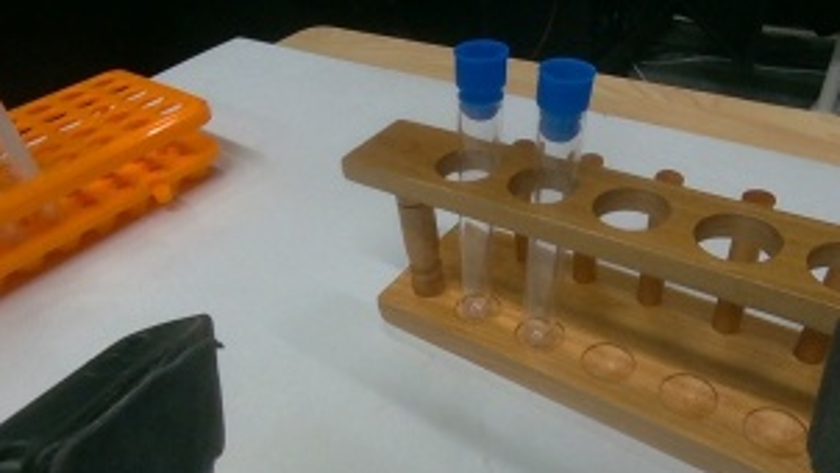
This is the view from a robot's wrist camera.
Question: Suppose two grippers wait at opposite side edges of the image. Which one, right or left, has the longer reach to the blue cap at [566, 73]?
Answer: left

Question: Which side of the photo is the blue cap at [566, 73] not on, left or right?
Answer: left

